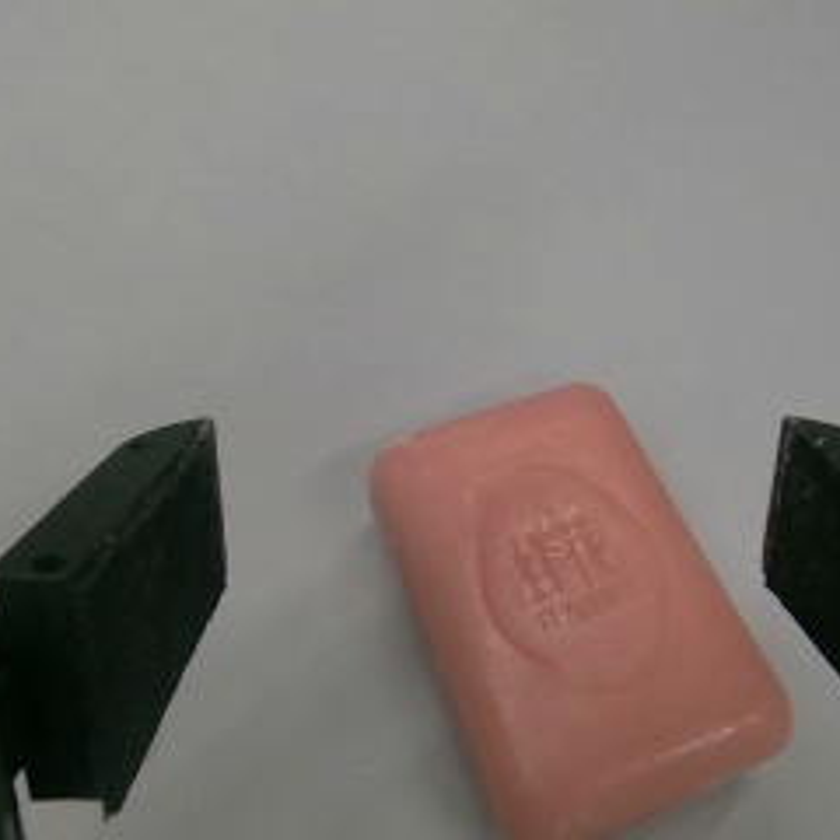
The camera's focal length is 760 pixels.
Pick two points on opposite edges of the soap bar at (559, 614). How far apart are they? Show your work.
Actual size ~ 5.1 cm
Edges: (440, 661), (701, 560)
Size in pixels = sqrt((701 - 440)**2 + (661 - 560)**2) = 280 px
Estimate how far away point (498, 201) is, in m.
0.222
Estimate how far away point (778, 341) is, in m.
0.197
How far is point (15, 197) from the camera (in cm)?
22.1
